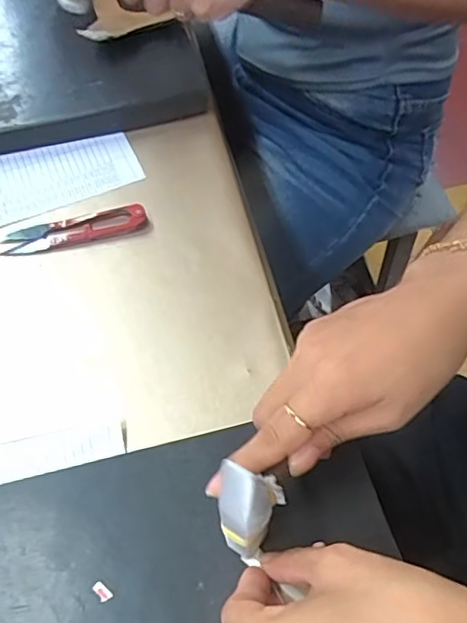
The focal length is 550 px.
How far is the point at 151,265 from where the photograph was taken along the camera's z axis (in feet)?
1.454

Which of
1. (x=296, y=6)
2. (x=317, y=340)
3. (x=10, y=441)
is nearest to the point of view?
(x=317, y=340)

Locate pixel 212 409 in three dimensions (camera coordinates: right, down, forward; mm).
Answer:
(-14, 67, 367)

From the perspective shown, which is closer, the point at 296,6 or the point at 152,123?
the point at 296,6

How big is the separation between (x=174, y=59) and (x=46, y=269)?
0.241 metres

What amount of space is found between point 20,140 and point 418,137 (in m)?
0.427

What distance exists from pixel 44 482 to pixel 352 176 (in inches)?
18.96

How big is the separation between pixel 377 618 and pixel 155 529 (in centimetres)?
14.3

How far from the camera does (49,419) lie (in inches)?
14.55

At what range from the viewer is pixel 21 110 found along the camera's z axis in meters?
0.518

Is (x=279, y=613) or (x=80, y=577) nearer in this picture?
(x=279, y=613)

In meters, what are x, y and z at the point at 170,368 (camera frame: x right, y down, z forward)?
(-0.044, 0.041, 0.387)

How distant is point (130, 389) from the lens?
378mm

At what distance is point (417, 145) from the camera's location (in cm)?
67.6

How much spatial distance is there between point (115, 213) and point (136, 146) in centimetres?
9.2

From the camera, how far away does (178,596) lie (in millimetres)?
278

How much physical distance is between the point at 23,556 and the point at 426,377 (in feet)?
0.776

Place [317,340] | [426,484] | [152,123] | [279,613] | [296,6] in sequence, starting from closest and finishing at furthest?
[279,613], [317,340], [426,484], [296,6], [152,123]

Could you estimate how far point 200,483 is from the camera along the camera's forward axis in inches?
12.38

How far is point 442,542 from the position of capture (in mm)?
418

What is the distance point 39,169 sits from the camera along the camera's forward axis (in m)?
0.521

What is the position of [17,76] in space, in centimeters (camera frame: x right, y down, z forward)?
(-19.7, -20.9, 55.0)

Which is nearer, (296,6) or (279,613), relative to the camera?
(279,613)
